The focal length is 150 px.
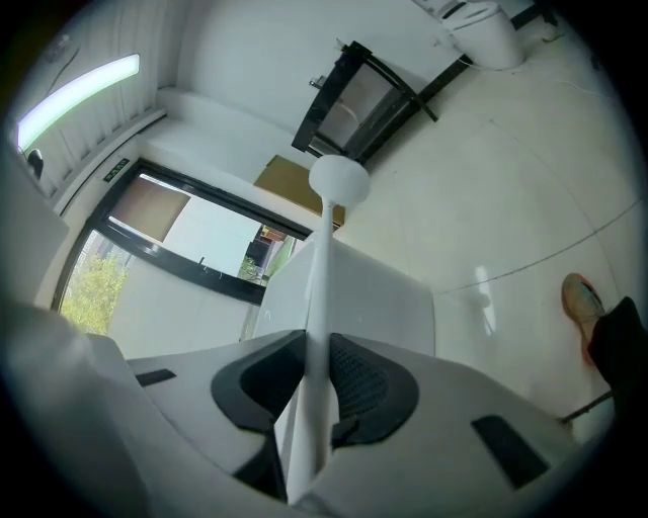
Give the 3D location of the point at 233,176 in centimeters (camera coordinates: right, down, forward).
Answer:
(-86.7, -76.1, 130.2)

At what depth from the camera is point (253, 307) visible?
1.333 m

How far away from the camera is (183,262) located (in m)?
1.120

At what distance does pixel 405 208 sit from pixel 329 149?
1.306 m

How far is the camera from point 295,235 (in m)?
1.818

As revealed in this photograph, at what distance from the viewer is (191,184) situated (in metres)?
1.336

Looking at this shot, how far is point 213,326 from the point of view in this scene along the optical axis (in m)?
1.102

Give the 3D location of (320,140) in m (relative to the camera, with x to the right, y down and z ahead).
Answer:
(-0.007, -1.363, 1.596)

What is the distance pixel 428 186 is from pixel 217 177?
1870 mm

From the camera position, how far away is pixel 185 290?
3.509 ft

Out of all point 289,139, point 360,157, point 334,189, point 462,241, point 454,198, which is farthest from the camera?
point 360,157

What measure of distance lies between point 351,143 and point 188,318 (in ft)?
7.398

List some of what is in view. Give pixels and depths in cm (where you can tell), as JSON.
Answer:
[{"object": "handle", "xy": [325, 273], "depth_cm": 13.8}, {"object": "shoe", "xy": [578, 304]}]

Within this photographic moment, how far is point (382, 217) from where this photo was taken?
1128 millimetres

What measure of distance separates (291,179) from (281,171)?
148 millimetres

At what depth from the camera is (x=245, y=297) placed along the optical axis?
1.294 m

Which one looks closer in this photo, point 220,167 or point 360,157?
point 220,167

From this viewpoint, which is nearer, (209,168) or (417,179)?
(417,179)
